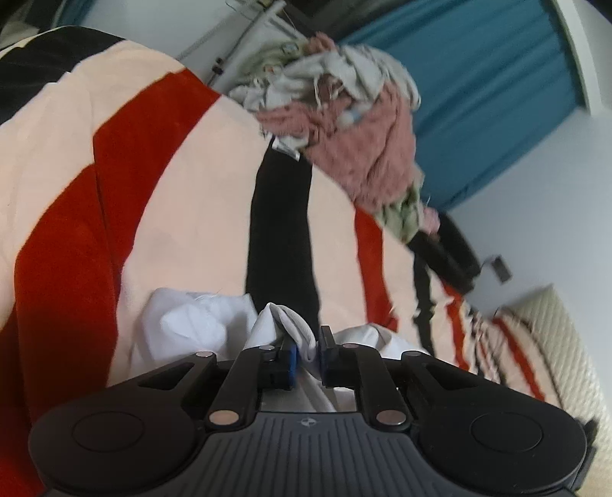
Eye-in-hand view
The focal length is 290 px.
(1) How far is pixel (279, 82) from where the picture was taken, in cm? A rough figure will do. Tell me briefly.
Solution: The camera is separated from pixel (279, 82) by 89 centimeters.
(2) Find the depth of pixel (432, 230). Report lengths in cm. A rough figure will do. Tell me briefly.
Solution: Pixel (432, 230) lies at roughly 156 centimeters from the camera.
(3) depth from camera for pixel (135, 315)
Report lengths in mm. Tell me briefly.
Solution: The camera sees pixel (135, 315) at a depth of 148 millimeters.
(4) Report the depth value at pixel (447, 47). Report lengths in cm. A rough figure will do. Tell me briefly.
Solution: The z-distance from the camera to pixel (447, 47) is 107 centimeters.
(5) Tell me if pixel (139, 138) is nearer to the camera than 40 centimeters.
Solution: yes
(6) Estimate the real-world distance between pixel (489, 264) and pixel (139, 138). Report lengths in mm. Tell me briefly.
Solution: Going straight from pixel (489, 264) to pixel (139, 138) covers 1892 millimeters.
